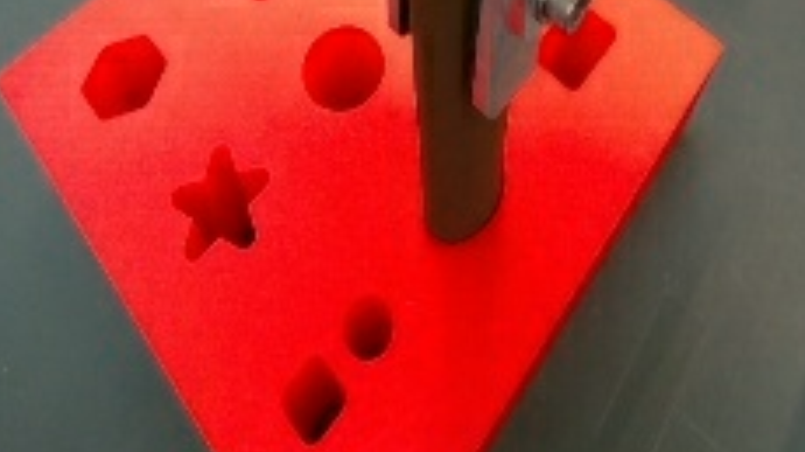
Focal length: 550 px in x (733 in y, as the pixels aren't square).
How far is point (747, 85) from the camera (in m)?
0.288
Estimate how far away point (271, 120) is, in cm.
22.4
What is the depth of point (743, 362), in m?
0.229
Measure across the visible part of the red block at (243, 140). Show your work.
Real size ≈ 23.5 cm
Edges: (61, 26), (553, 335)
Size in pixels = √((553 - 61)² + (335 - 26)²) = 581 px
